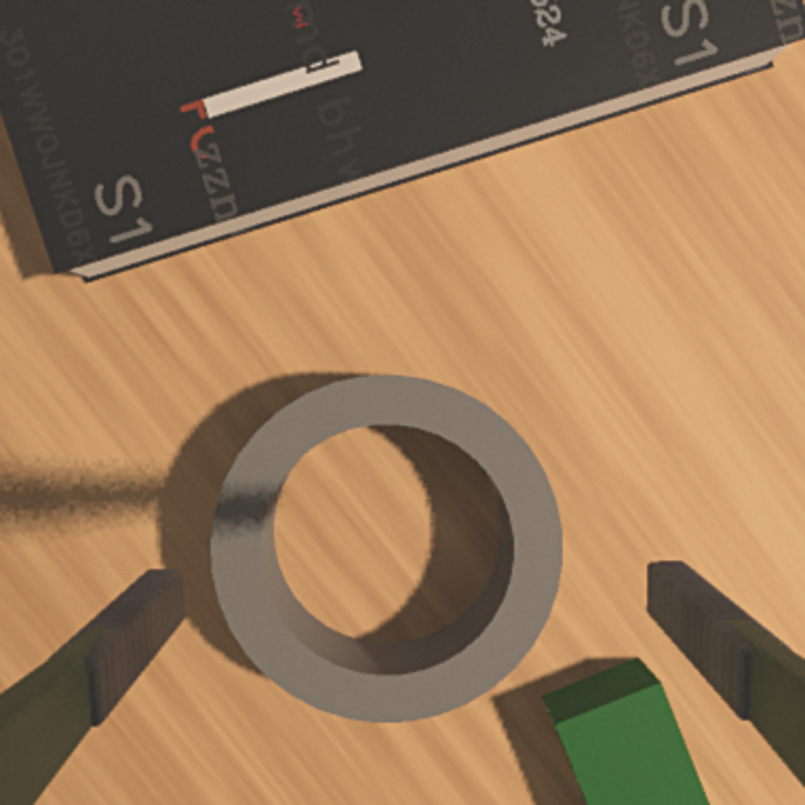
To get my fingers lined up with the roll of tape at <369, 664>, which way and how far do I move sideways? left: 0.013 m
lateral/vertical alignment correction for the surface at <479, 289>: right: 0.022 m; up: 0.064 m
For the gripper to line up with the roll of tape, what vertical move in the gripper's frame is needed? down: 0.053 m
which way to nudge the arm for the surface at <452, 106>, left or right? right
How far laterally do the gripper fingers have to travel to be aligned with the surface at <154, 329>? left: 0.084 m
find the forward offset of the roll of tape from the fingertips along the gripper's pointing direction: 0.072 m
